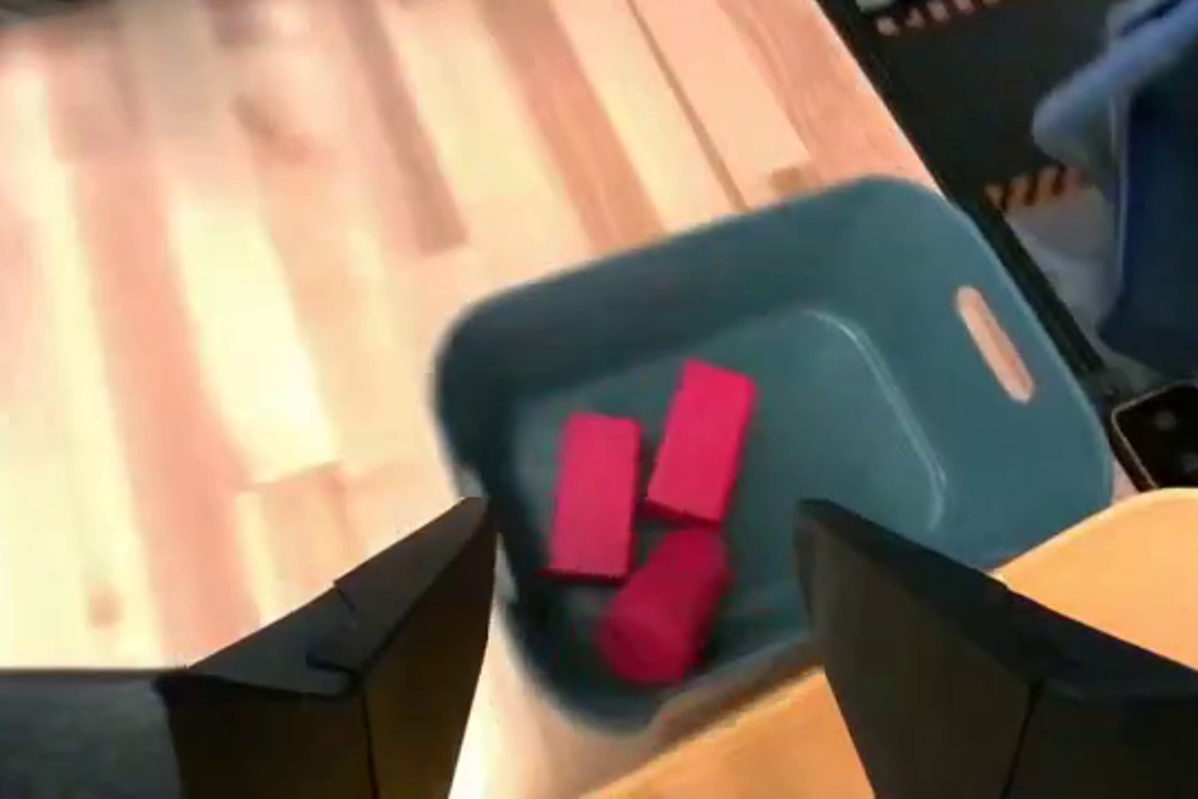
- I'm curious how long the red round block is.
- 2.4 in
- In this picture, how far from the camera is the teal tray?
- 13.1 in
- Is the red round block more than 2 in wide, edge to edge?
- no
